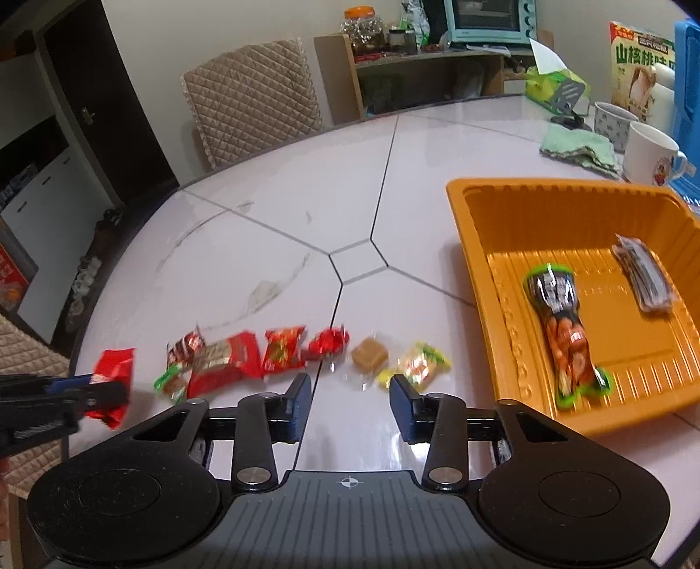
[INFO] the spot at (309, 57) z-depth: 105.1 centimetres
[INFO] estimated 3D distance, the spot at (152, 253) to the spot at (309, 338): 30.8 centimetres
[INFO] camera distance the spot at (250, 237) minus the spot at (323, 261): 5.3 centimetres
